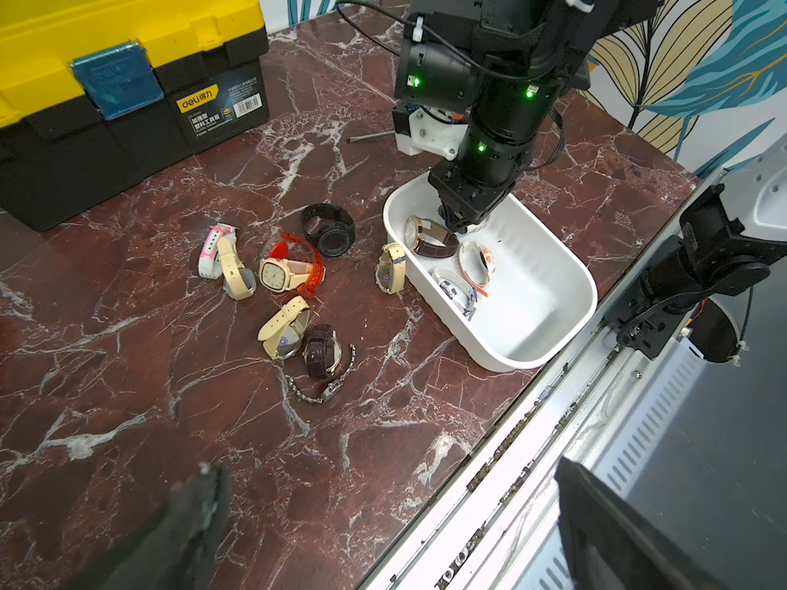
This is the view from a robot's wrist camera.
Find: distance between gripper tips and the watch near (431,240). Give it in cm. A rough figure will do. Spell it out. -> Thirty-eight centimetres.
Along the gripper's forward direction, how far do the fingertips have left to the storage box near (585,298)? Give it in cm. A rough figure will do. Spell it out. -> Twenty-seven centimetres.
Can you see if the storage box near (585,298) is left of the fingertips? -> No.
